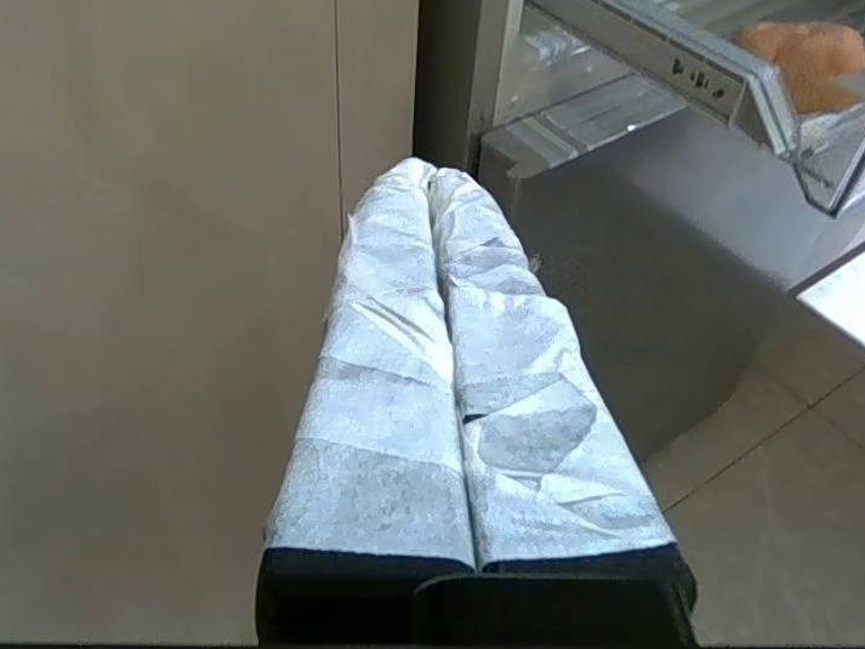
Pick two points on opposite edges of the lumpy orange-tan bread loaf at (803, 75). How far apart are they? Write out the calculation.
Physical span ≈ 6.0 cm
Opposite edges: (803, 23), (803, 113)
Span in pixels = 113 − 23 = 90 px
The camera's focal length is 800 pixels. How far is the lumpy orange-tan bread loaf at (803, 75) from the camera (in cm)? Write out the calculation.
Depth = focal length × physical span ÷ span in pixels = 800 × 6.0 ÷ 90 = 53.3 cm
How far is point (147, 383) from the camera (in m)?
0.636
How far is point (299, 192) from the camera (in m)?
0.600
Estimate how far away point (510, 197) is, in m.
0.602
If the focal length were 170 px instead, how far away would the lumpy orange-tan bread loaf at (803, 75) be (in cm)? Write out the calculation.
Depth = focal length × physical span ÷ span in pixels = 170 × 6.0 ÷ 90 = 11.3 cm
